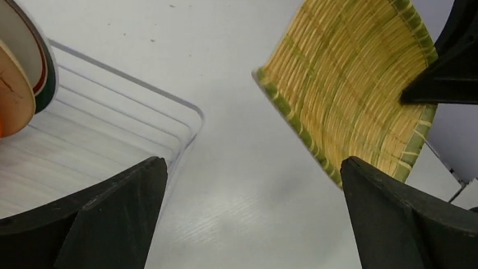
<question>What is the projected distance from the fingertips to the tan plate @ x=17, y=98 along the approach direction?
A) 25.2 cm B) 14.5 cm</question>
<answer>B</answer>
<question>how far is the tan plate @ x=17, y=98 off the gripper centerline, left or right?
A) left: 24.9 cm B) right: 24.9 cm</question>
<answer>A</answer>
